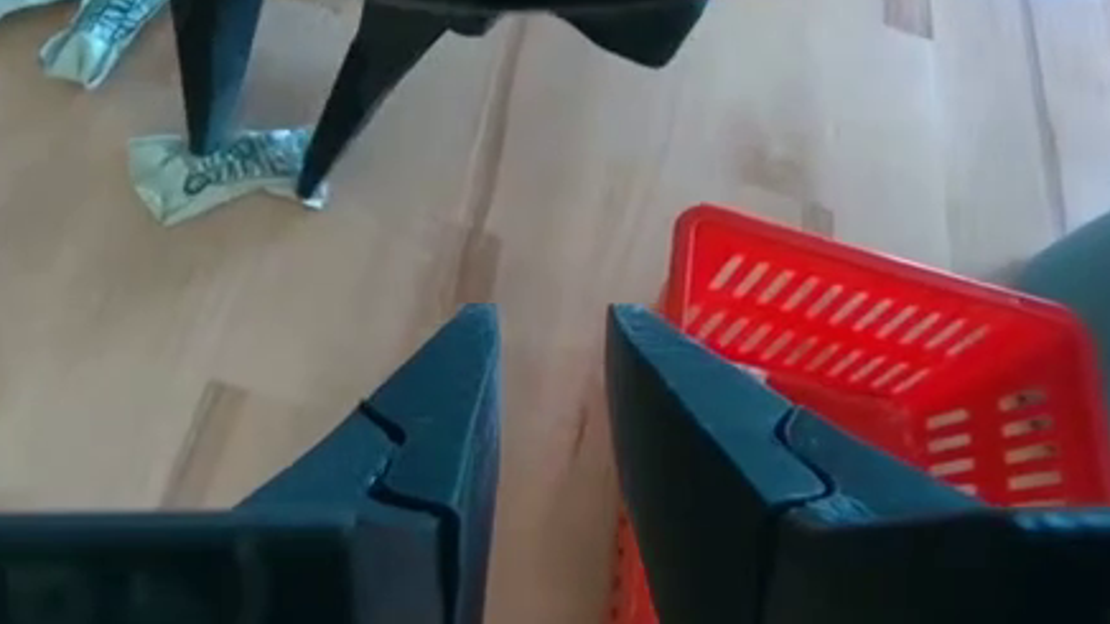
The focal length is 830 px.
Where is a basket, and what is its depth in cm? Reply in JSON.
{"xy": [879, 352], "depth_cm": 23.0}
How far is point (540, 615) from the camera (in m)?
0.205
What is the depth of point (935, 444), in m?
0.238
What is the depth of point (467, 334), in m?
0.096
